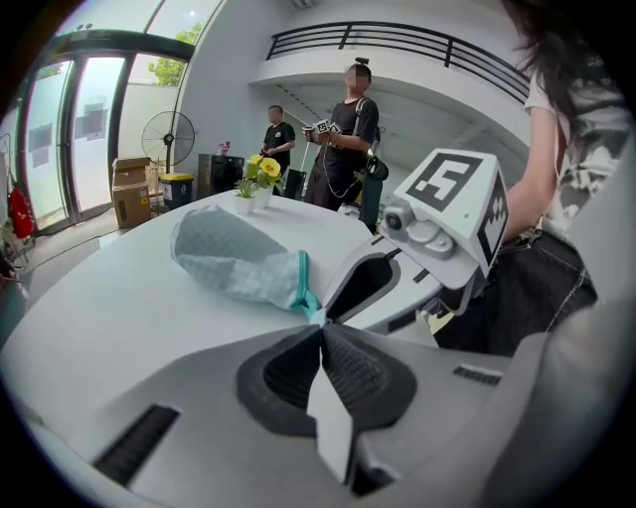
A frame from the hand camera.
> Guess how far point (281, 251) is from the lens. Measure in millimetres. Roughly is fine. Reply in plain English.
Along the camera's viewing axis, point (281, 251) is 234 mm out.
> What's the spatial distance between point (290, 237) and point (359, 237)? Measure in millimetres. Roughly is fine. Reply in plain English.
The estimated distance from point (359, 237) to point (290, 237) is 229 mm.
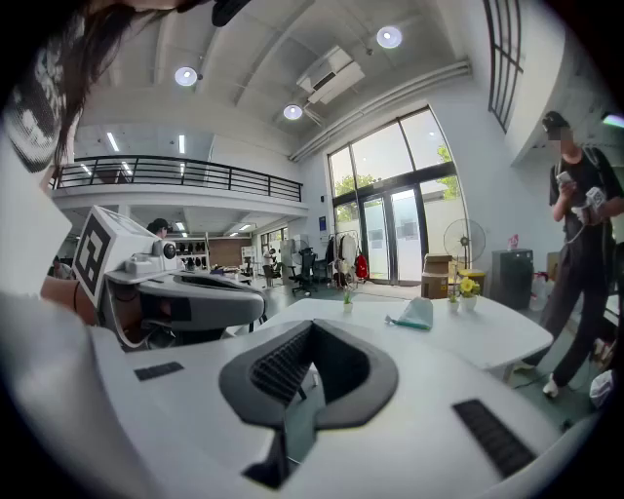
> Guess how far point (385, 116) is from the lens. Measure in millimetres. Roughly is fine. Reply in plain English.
Along the camera's viewing axis, point (385, 116) is 2881 mm out.
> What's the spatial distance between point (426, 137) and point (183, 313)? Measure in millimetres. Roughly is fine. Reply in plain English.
The estimated distance from point (183, 313) to point (426, 137) is 4546 mm.
